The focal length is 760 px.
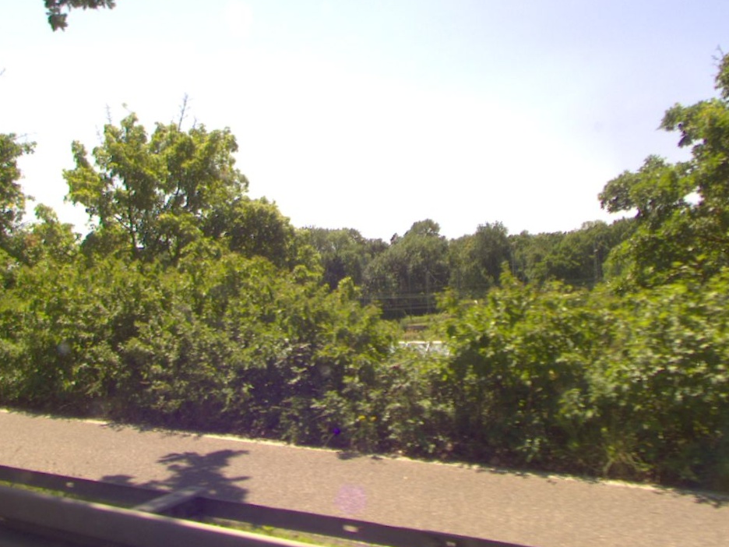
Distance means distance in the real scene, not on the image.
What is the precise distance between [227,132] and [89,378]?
16.9ft

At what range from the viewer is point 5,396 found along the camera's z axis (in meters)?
8.90

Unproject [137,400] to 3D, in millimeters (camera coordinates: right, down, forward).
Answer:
(-2398, 1284, 7844)

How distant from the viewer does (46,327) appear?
8719 mm

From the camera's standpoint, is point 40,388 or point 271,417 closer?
point 271,417

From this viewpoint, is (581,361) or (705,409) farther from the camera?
(581,361)

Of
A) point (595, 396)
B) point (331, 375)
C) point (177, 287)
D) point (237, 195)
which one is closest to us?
point (595, 396)

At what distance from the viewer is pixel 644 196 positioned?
11130 mm

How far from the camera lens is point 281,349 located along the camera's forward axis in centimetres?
724

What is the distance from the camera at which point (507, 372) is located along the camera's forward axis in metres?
6.02

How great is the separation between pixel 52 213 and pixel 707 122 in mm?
9474

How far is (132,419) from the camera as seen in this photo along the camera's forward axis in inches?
304

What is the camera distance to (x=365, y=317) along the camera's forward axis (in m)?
7.15

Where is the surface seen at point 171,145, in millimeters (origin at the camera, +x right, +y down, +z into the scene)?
(-3181, -2014, 12371)

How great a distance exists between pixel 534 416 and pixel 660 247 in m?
5.53

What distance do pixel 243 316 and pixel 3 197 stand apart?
28.8 feet

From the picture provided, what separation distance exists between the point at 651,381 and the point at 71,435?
5089mm

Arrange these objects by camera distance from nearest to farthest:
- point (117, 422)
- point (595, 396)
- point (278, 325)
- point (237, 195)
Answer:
point (595, 396) < point (117, 422) < point (278, 325) < point (237, 195)

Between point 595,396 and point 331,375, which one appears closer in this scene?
point 595,396

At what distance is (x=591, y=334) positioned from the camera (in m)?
6.68

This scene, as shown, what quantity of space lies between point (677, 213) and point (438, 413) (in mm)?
5971

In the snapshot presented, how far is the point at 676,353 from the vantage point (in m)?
5.43

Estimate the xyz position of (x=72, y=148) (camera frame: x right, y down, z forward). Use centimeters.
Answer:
(-458, -188, 1167)
